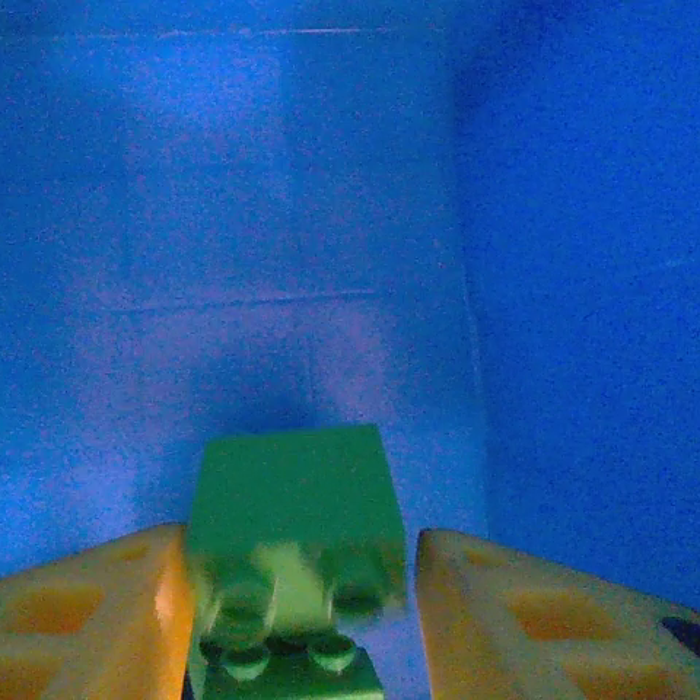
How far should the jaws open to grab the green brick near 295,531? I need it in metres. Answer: 0.031 m.
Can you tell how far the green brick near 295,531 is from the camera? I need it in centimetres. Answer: 8.3 cm.
